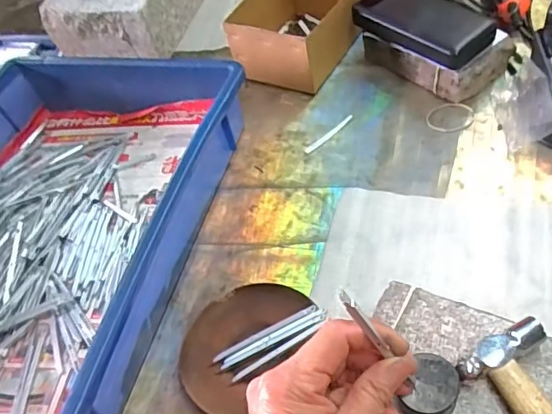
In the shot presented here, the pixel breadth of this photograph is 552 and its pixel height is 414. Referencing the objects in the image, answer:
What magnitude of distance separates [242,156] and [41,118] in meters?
0.256

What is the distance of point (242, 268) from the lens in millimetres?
473

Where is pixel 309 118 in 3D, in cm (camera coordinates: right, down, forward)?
(4.0, -9.9, 58.6)

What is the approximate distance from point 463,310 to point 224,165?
0.996 ft

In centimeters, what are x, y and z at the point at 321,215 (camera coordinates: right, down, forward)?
(4.4, 0.9, 48.7)

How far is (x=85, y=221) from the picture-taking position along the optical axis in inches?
20.93

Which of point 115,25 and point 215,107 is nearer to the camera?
point 215,107

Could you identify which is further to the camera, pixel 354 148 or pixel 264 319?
pixel 354 148

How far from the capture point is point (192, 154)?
1.545 ft

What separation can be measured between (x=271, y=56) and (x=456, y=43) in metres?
0.205

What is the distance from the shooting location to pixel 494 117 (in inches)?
20.86

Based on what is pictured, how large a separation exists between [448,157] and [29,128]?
0.473 metres

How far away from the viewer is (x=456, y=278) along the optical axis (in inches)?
16.32

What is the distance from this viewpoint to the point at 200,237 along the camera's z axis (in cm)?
50.4

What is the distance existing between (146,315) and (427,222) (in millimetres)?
257

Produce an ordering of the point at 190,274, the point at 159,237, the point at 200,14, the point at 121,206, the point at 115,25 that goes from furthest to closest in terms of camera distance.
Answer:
the point at 200,14 → the point at 115,25 → the point at 121,206 → the point at 190,274 → the point at 159,237

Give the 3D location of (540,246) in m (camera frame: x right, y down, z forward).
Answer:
(0.229, 0.034, 0.413)

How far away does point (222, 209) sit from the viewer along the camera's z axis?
524 millimetres

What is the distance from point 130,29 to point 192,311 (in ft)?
1.251

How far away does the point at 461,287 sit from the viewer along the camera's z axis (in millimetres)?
407

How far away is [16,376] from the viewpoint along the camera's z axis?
0.444m

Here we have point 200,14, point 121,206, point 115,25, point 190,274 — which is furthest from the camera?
point 200,14

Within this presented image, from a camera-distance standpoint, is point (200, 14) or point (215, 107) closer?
point (215, 107)
